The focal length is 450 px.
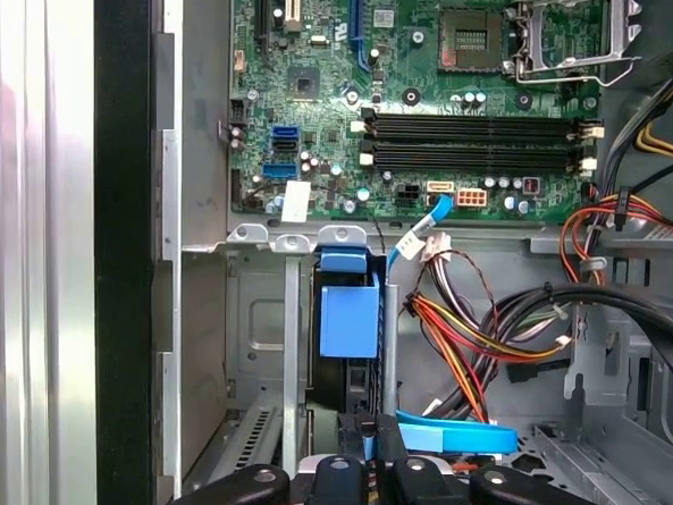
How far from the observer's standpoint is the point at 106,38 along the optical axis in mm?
146

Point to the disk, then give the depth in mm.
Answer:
(350, 320), 164 mm

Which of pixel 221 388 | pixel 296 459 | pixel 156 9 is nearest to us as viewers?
pixel 156 9

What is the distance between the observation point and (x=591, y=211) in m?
0.276

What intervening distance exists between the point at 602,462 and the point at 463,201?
0.612 feet

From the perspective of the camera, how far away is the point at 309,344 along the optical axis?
17.2 cm

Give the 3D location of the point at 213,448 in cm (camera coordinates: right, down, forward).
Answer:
(-7.1, 11.3, 25.5)

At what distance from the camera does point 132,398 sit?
150mm

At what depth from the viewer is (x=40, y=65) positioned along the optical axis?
12.62 inches

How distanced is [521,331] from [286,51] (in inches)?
9.60

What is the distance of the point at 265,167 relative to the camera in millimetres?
300

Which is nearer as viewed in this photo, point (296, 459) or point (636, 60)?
point (296, 459)

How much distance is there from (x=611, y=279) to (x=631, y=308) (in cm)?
7.1

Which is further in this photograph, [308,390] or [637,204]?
[637,204]

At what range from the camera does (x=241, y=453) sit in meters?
0.241

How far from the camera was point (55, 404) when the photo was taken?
1.083ft

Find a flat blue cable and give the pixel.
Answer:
[457,438]

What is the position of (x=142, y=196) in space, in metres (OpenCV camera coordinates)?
(-0.064, -0.018, 0.148)

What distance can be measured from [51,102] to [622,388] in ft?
1.389
